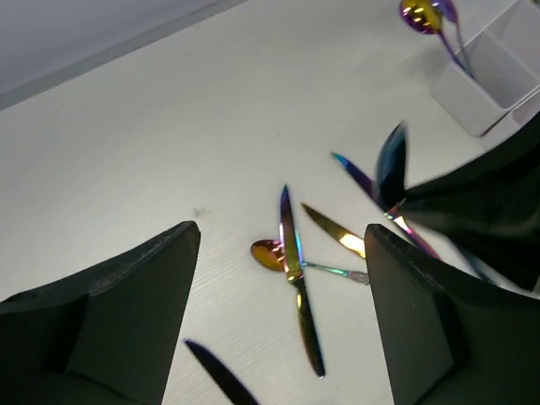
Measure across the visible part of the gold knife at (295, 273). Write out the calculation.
Physical size ≈ 19.7 cm
Edges: (280, 196), (314, 370)
Size in the image = √((314 − 280)² + (370 − 196)²) = 177 px
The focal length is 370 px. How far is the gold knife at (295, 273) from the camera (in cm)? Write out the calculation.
Distance = focal length × physical size ÷ size in the image = 370 × 19.7 ÷ 177 = 41.2 cm
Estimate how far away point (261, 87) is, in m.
0.495
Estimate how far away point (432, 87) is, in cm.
49.5
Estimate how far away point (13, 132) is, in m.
0.460
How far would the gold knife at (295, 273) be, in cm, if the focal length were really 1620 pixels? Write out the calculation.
Distance = focal length × physical size ÷ size in the image = 1620 × 19.7 ÷ 177 = 180.3 cm
